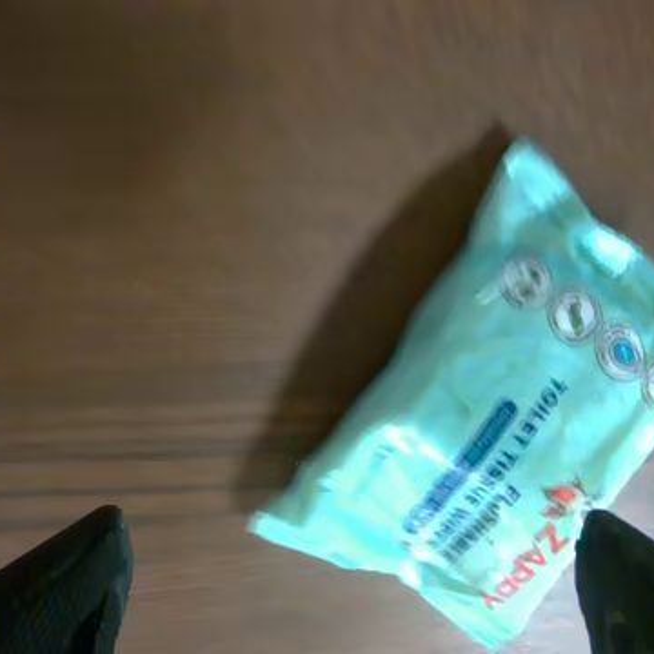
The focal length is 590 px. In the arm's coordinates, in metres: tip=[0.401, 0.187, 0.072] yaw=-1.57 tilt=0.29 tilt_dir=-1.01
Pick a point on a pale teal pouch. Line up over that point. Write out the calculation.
Pale teal pouch: at (560, 353)
Where the gripper would land: (285, 373)
Offset right in the picture ≈ 0.064 m
Offset up in the picture ≈ 0.013 m
Picture right, in the arm's axes = (cos(yaw), sin(yaw)) = (cos(-1.57), sin(-1.57)) = (0.001, -1.000)
Picture up, in the arm's axes = (-sin(yaw), cos(yaw)) = (1.000, 0.001)
Move = offset right × picture right + offset up × picture up = 0.064 × (0.001, -1.000) + 0.013 × (1.000, 0.001) = (0.013, -0.064) m
Target = tip + move = (0.401, 0.187) + (0.013, -0.064) = (0.414, 0.123) m
Length of the move = √(0.013² + (-0.064)²) = 0.065 m
Lined up before moving (within 0.02 m)? 0.065 ≥ 0.02, so no
